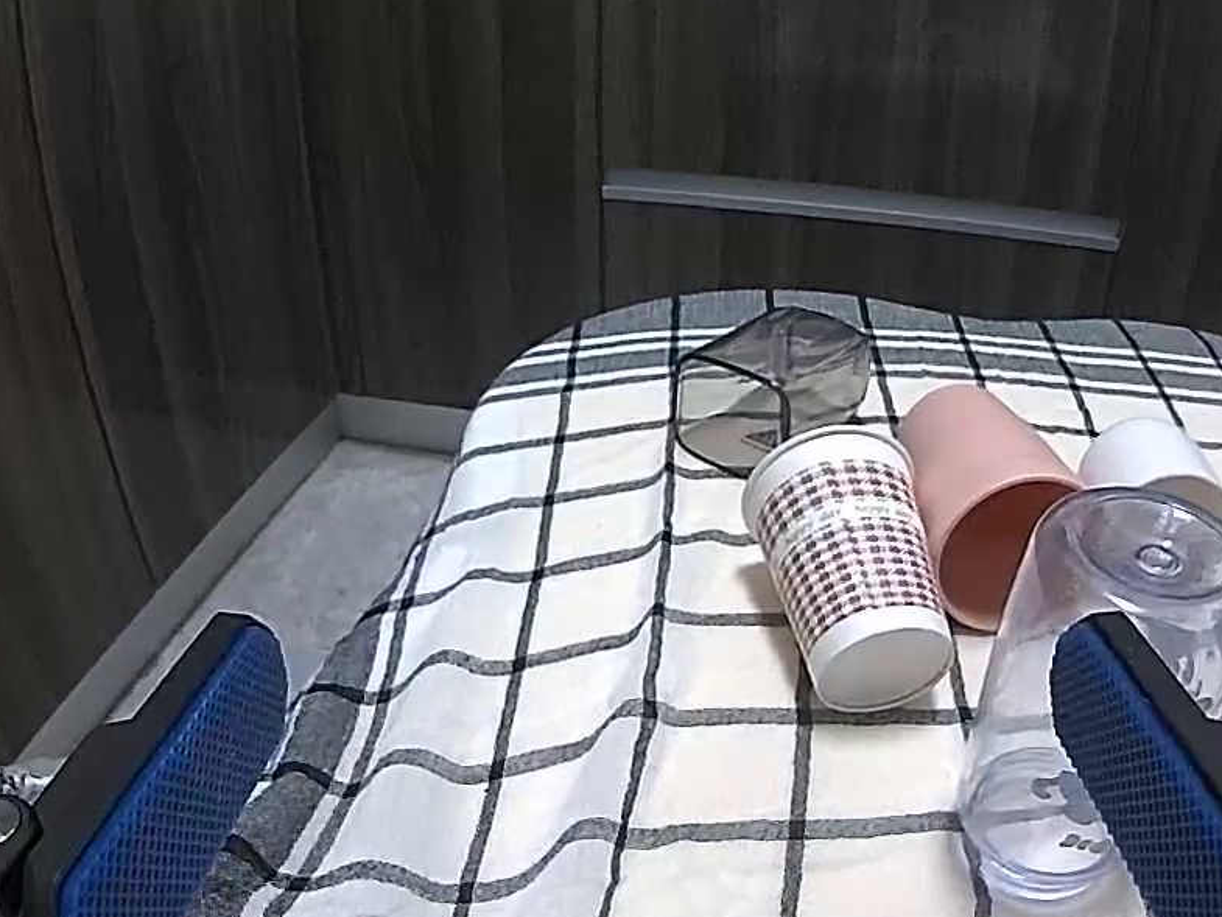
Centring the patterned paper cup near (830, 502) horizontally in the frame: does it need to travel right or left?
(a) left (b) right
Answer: a
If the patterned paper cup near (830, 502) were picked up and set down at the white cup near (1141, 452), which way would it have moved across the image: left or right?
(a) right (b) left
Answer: a
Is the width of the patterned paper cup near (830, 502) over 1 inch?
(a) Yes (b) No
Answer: a
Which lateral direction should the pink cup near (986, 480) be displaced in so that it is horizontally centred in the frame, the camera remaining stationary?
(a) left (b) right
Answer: a
